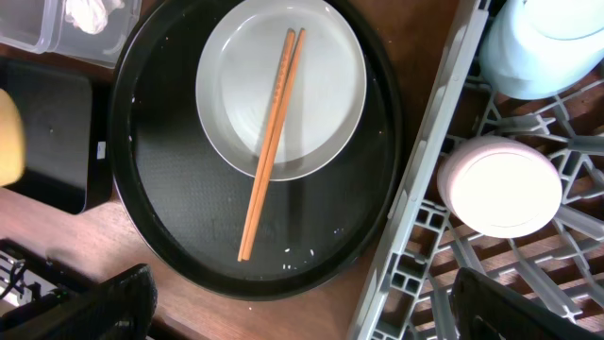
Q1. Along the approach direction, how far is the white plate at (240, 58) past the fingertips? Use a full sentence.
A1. The approach depth from the fingertips to the white plate at (240, 58) is about 0.285 metres.

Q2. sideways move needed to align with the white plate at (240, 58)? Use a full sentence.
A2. The left/right gap between the gripper fingers and the white plate at (240, 58) measures 0.067 metres left.

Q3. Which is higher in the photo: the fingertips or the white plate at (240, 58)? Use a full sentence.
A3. The white plate at (240, 58) is higher in the photo.

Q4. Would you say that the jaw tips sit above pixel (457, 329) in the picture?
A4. Yes.

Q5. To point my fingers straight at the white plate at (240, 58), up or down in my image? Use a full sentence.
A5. Pointing the TCP at the white plate at (240, 58) means moving it in the image up.

